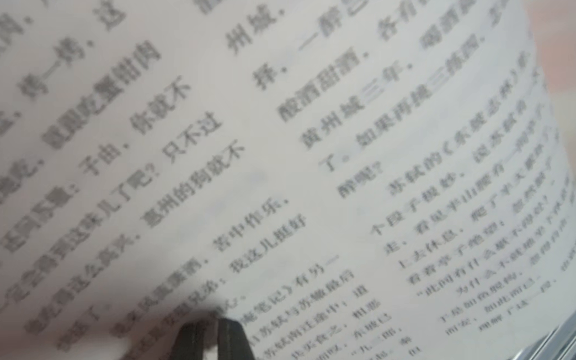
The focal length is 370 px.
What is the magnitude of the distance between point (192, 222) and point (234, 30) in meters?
0.041

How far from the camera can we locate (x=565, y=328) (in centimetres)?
25.0

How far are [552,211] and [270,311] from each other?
8.7 cm

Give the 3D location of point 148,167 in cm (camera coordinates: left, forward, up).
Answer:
(2.8, 7.0, 0.2)

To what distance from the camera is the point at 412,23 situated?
0.075 m

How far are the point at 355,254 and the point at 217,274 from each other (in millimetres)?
37

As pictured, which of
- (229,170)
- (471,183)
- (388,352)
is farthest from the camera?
(388,352)

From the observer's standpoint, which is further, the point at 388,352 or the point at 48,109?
the point at 388,352

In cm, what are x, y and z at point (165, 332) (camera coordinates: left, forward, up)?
(3.1, 9.4, -3.6)

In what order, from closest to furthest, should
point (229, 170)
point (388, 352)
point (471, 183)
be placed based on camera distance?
point (229, 170)
point (471, 183)
point (388, 352)

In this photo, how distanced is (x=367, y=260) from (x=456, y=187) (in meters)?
0.029

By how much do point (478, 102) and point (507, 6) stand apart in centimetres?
2.1

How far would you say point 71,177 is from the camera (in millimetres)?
65

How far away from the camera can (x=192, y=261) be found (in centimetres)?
8.7

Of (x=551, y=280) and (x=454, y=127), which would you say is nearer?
(x=454, y=127)

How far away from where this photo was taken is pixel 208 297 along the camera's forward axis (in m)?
0.094

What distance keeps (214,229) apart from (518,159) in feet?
0.269

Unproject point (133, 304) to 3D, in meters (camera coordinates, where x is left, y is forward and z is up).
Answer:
(0.037, 0.086, -0.028)

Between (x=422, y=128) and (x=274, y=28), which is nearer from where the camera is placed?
(x=274, y=28)

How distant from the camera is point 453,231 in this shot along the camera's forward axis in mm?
116

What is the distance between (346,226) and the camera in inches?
3.91

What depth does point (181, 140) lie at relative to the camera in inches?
2.75

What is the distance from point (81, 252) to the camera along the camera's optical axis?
7.4 cm
